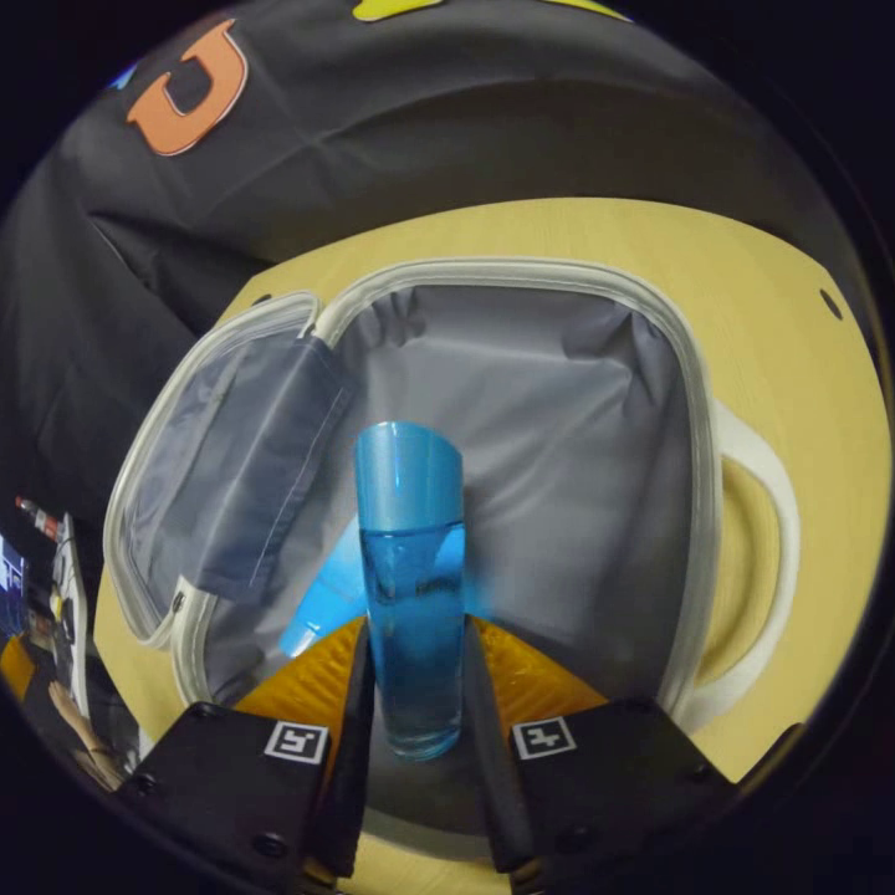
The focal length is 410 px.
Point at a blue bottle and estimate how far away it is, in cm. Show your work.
Pixel: (423, 685)
Opposite edges: (366, 592), (462, 588)
Size in pixels = √((462 − 366)² + (592 − 588)²) = 96 px
True size ≈ 3.1 cm
Distance from the camera = focal length × true size ÷ size in pixels = 410 × 3.1 ÷ 96 = 13.2 cm
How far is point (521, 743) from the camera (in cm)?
6.7
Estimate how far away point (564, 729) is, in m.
0.07
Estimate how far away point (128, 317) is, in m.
0.54
